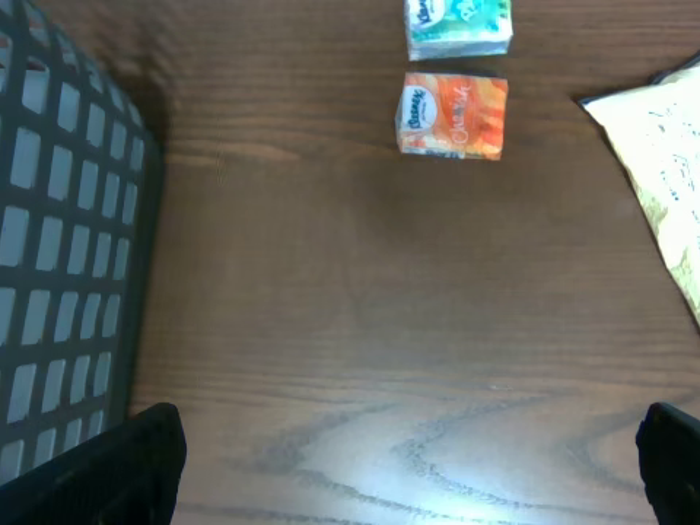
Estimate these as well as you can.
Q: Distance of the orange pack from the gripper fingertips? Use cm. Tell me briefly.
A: Something like 27.6 cm.
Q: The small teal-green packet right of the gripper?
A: Yep.
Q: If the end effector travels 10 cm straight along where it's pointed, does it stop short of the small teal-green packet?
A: Yep.
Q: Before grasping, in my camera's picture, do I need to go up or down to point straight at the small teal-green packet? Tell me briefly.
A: Go up to aim at the small teal-green packet.
